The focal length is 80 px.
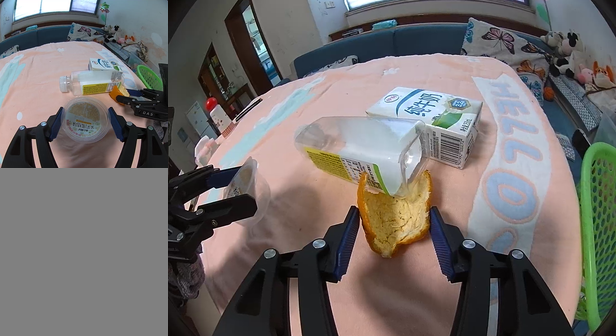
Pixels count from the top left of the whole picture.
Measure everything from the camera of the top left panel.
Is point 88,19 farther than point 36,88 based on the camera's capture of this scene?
Yes

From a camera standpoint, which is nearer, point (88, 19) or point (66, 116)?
point (66, 116)

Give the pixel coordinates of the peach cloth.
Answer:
(34, 77)

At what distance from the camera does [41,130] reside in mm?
60

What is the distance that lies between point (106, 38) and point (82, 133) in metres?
1.419

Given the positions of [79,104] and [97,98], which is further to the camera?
[97,98]

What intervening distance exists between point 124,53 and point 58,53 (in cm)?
95.8

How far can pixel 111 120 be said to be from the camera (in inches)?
3.84

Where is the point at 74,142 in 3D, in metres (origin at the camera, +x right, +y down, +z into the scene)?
(-0.019, 0.112, 0.123)

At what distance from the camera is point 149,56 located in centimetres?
76.4

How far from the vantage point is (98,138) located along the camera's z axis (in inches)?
3.61

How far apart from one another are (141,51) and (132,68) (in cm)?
30.6

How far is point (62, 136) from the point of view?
0.128 metres

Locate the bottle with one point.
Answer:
[92,82]

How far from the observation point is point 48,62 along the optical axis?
0.285m

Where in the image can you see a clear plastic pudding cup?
(84, 119)

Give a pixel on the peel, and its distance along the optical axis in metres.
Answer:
(114, 93), 0.198 metres

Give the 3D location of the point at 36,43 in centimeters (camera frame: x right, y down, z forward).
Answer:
(-69.3, -60.5, 90.8)

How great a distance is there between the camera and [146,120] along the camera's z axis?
16.7cm

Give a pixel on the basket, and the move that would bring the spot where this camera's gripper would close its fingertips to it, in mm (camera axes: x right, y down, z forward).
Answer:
[149,77], offset (459, -92, 292)

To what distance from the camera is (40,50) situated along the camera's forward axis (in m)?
0.353

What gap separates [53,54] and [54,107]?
0.259 m
